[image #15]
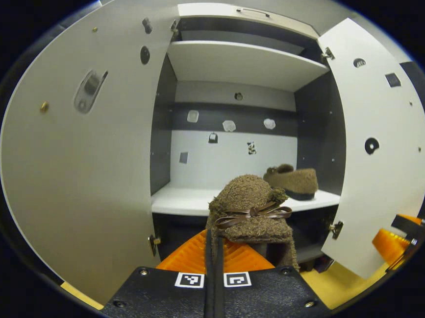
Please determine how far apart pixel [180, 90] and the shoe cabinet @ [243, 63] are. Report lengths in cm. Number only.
24.9

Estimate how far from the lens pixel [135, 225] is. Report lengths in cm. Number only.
19.3

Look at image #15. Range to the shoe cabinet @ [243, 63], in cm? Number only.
38.7

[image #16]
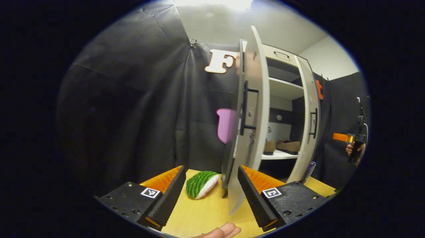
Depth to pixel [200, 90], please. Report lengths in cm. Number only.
77.5

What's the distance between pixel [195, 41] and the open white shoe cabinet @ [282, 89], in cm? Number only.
92.8

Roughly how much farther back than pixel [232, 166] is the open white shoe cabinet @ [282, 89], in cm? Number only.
8.6

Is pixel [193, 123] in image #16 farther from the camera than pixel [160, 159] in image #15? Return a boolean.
true

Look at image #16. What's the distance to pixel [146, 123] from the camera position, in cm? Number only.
45.2

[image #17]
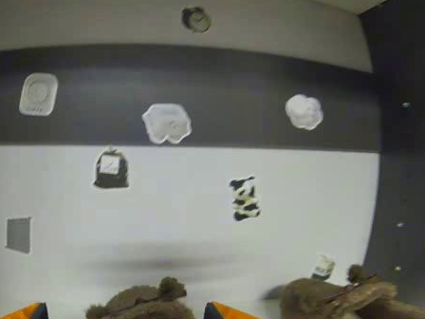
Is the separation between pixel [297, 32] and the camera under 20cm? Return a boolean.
false

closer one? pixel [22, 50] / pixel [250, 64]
pixel [22, 50]

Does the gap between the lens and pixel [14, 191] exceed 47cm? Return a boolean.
false

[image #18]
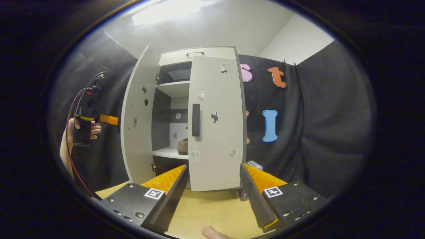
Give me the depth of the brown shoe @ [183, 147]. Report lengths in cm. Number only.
55.2

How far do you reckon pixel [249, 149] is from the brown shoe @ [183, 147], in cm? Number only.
58.0

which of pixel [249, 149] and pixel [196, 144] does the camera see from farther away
pixel [249, 149]

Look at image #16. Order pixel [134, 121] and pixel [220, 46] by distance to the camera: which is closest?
pixel [134, 121]

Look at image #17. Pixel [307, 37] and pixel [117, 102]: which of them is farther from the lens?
pixel [307, 37]

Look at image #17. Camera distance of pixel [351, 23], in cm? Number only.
35.5

